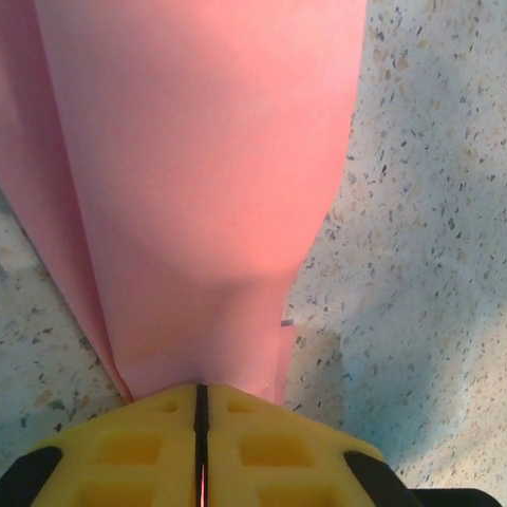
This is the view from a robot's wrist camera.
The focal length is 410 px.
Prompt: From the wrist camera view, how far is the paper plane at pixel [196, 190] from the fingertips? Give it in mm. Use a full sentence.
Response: The distance from the fingertips to the paper plane at pixel [196, 190] is 49 millimeters.

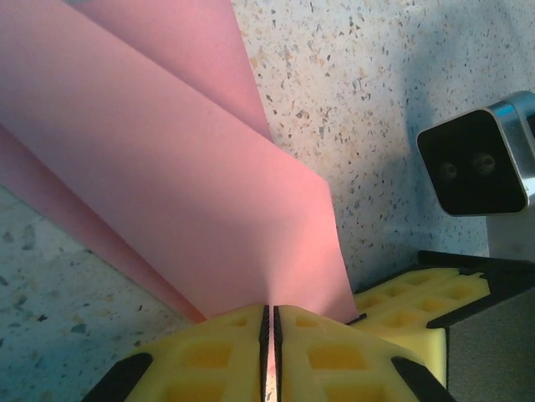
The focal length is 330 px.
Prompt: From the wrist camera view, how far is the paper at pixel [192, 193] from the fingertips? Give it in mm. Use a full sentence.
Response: The distance from the fingertips to the paper at pixel [192, 193] is 42 millimeters.

